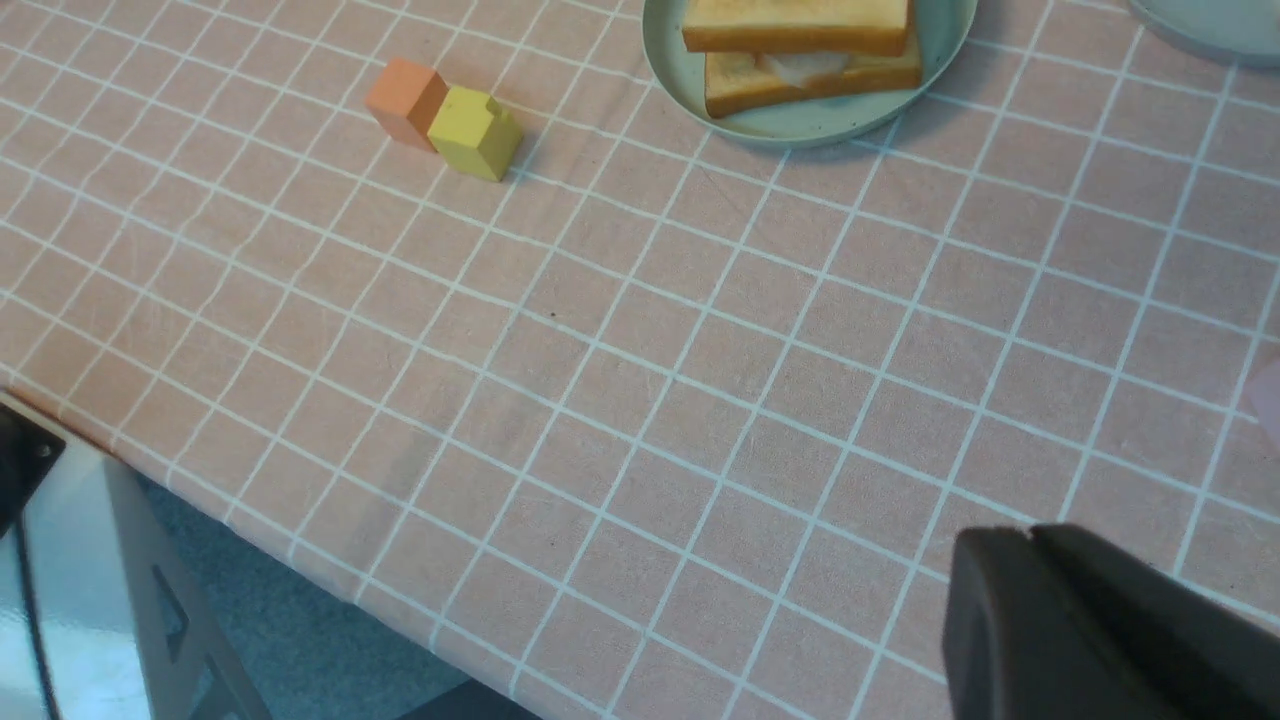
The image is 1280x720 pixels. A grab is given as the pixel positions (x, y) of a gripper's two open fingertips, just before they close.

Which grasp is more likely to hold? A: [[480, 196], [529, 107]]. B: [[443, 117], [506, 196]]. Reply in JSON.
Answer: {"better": "A", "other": "blocked"}

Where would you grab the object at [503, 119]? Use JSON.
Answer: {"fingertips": [[462, 188], [506, 105]]}

